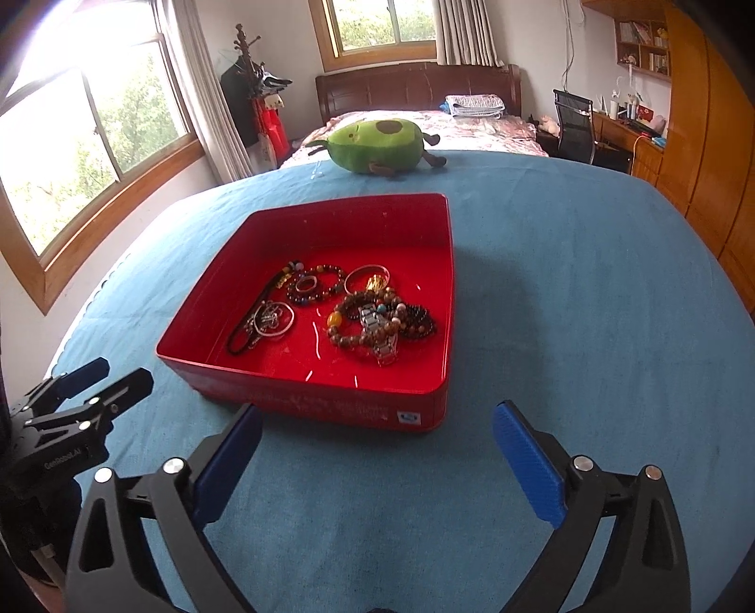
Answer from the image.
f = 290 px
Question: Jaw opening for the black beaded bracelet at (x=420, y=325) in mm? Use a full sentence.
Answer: In reality, the black beaded bracelet at (x=420, y=325) is 27 millimeters wide.

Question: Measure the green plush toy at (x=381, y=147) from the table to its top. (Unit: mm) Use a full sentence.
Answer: As it sits, the green plush toy at (x=381, y=147) is 92 millimeters tall.

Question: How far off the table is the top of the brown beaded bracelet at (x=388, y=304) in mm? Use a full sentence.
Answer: Measured up from the table, the highest point of the brown beaded bracelet at (x=388, y=304) is at 24 millimeters.

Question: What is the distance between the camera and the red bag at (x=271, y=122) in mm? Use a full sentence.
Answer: From where the picture was taken, the red bag at (x=271, y=122) is about 1784 millimeters away.

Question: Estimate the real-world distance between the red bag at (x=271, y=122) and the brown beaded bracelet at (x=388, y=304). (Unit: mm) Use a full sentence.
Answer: Between the red bag at (x=271, y=122) and the brown beaded bracelet at (x=388, y=304), the distance is 2328 millimeters.

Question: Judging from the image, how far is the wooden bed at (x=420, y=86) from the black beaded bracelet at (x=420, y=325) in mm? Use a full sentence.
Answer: Measured point to point, the wooden bed at (x=420, y=86) and the black beaded bracelet at (x=420, y=325) are 2622 millimeters apart.

